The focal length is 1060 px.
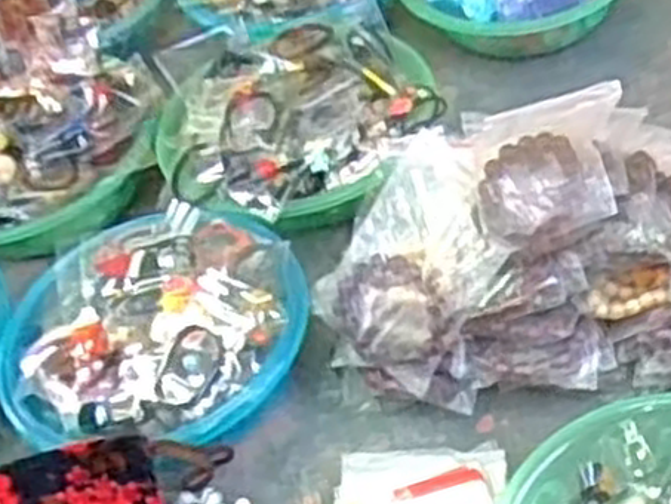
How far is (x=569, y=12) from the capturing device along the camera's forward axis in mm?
993

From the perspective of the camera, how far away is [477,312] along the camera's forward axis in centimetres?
76.5

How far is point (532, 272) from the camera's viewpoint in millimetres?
759

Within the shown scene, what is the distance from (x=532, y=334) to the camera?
767 millimetres

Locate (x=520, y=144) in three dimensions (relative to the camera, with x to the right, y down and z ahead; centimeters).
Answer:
(13.4, -7.9, 77.1)

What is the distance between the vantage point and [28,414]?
0.81 meters

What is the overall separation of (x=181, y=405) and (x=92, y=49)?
1.307ft

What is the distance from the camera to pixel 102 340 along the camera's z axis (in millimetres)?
830

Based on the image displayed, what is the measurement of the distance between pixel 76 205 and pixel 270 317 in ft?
0.80

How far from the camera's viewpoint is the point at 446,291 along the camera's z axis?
77.5 centimetres

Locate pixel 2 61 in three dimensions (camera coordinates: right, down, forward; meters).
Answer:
(-0.283, -0.164, 1.061)

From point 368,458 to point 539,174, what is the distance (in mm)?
243

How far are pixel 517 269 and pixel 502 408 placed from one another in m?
0.11

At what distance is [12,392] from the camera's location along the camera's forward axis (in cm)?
82.7

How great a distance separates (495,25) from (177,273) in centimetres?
38.0

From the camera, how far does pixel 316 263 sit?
94.2 centimetres

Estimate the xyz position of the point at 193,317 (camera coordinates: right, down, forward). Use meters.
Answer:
(-0.097, 0.049, 0.805)

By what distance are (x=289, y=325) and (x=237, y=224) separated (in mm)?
104
